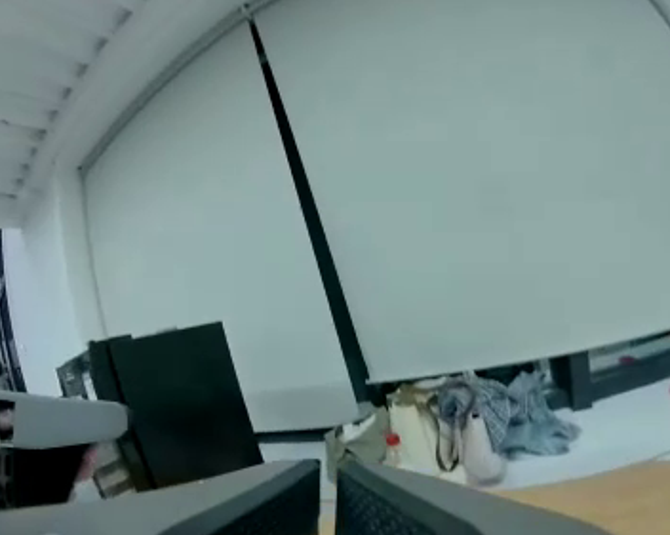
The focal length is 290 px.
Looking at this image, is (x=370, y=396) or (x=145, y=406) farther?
(x=370, y=396)

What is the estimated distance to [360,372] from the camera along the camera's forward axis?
1.114 metres

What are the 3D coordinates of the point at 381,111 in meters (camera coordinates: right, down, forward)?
(0.175, -0.599, 1.055)

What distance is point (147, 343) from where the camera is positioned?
581mm

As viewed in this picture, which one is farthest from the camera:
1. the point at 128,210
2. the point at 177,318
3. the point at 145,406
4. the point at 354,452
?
the point at 128,210

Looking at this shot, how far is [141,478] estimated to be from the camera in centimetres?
44.0

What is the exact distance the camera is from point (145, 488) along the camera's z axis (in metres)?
0.438

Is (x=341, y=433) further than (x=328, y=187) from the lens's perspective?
No

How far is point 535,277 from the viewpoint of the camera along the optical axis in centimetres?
85.2

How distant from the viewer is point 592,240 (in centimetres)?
77.1

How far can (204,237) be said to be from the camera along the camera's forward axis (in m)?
1.327

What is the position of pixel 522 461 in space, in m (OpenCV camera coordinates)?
(0.563, 0.548, 0.634)

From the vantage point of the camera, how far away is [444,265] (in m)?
0.977

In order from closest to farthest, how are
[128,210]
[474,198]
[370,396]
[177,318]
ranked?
[474,198]
[370,396]
[177,318]
[128,210]

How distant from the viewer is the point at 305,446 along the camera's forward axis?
3.883ft

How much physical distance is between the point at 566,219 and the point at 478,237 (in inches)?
11.93

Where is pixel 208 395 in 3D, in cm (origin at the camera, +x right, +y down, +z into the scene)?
(-34.1, 33.1, 67.4)

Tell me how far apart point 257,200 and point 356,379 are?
859 mm

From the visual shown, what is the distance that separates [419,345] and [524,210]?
23.49 inches

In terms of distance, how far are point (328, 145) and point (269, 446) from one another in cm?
143.4

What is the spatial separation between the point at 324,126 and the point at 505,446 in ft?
4.231

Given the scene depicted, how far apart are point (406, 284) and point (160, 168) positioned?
143.8 centimetres
